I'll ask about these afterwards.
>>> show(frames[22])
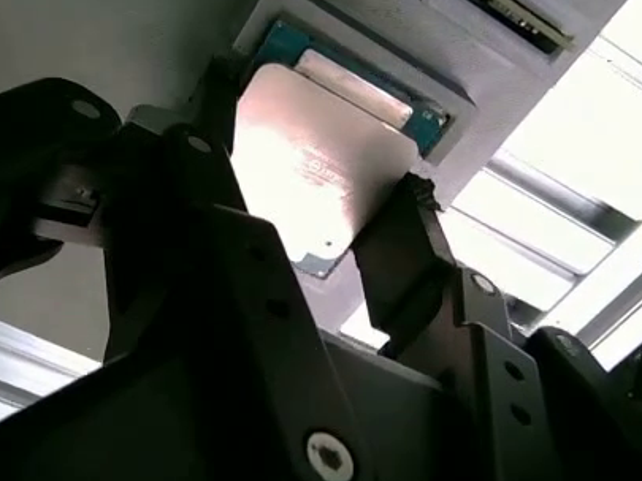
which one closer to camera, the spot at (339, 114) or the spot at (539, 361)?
The spot at (539, 361)

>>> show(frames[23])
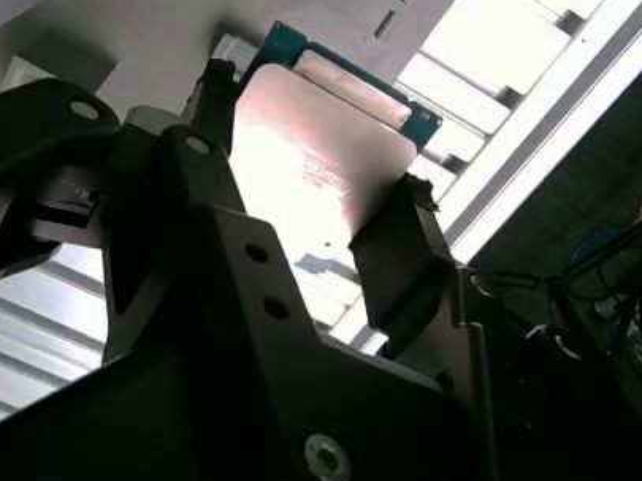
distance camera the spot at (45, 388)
~37.7 cm

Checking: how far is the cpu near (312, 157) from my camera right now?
~14.6 cm

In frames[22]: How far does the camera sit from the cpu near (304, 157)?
~14.2 cm

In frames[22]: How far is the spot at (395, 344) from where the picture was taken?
~12.9 cm

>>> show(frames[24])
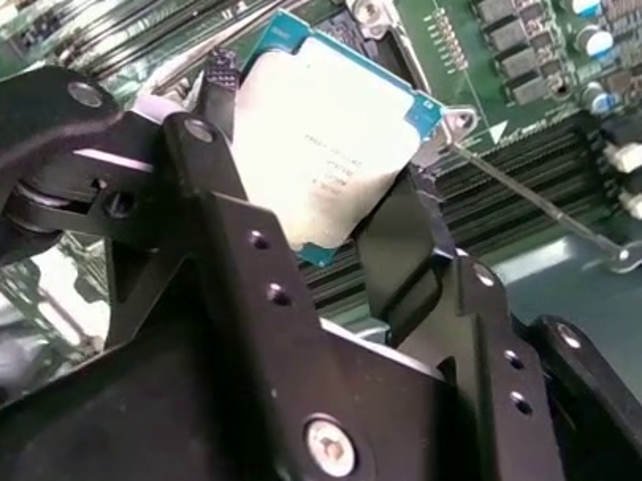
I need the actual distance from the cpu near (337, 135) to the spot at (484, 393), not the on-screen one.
~7.2 cm

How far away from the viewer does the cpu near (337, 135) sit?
~14.2 cm

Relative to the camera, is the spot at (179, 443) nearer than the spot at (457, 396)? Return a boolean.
True

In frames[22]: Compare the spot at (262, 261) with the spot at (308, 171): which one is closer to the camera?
The spot at (262, 261)

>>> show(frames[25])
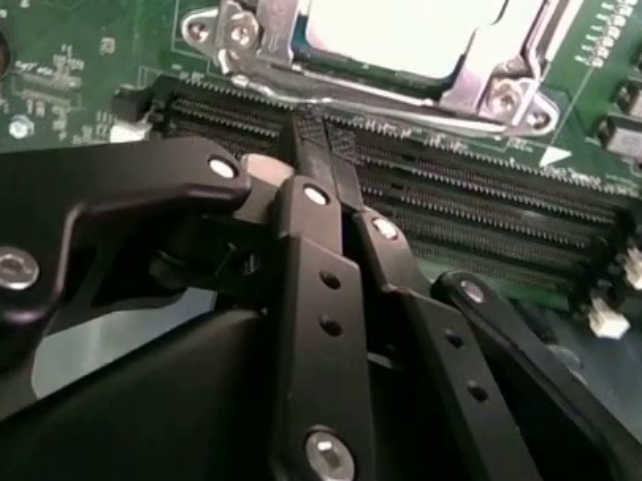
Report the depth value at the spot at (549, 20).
~15.2 cm

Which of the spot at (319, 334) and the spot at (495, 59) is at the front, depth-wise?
The spot at (319, 334)

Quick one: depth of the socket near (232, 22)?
~15.5 cm

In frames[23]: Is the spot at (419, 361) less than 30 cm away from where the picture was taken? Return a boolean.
True

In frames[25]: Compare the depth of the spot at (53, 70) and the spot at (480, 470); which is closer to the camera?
The spot at (480, 470)

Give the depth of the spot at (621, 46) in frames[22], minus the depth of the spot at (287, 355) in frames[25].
8.8 cm

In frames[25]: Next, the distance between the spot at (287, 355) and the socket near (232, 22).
~10.8 cm

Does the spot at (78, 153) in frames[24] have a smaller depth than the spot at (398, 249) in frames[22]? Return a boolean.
True

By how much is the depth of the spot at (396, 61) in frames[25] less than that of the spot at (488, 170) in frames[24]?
6.7 cm

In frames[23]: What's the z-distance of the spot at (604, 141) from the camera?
~123.0 cm

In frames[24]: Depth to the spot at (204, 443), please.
~6.5 cm

